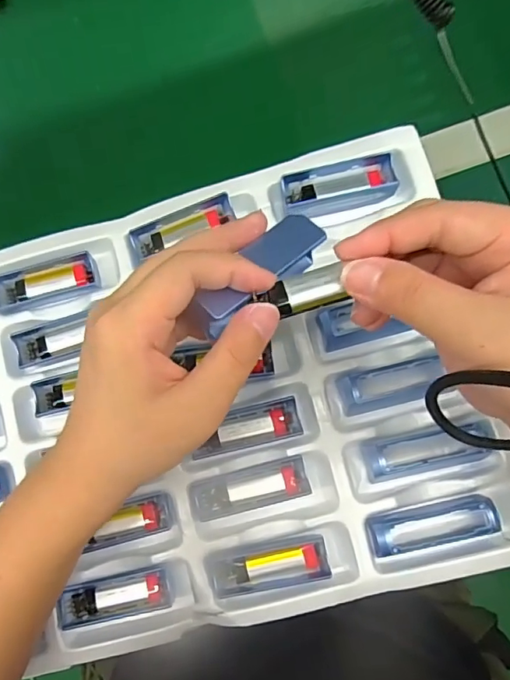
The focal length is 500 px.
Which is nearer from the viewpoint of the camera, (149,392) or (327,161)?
(149,392)

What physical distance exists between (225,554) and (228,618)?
4.4 centimetres

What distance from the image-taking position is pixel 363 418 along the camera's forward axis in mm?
363

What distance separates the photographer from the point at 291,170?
1.278 ft

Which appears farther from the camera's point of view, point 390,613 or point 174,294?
point 390,613

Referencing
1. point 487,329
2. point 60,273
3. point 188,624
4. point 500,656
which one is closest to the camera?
point 487,329

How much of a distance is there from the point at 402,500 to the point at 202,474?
0.136 m

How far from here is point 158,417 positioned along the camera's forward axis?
0.733ft

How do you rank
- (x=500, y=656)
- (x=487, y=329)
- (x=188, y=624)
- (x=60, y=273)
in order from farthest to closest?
1. (x=500, y=656)
2. (x=60, y=273)
3. (x=188, y=624)
4. (x=487, y=329)

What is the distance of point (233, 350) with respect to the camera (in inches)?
9.20

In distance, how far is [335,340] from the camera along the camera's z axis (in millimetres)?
357

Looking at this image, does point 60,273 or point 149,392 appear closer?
point 149,392

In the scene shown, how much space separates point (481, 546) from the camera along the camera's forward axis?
0.346m

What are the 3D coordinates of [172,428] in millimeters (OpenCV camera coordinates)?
(-39, 41, 227)

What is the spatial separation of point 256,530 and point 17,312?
0.240 meters

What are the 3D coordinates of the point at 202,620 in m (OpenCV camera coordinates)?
(-0.036, 0.193, 0.324)

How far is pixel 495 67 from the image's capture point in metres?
0.508

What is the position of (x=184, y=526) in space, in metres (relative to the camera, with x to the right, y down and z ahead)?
(-0.050, 0.130, 0.335)

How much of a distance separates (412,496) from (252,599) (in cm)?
12.9

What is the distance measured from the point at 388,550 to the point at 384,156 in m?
0.274

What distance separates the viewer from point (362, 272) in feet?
0.775

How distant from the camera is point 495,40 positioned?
0.509 metres

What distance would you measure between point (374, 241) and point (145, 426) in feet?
0.446
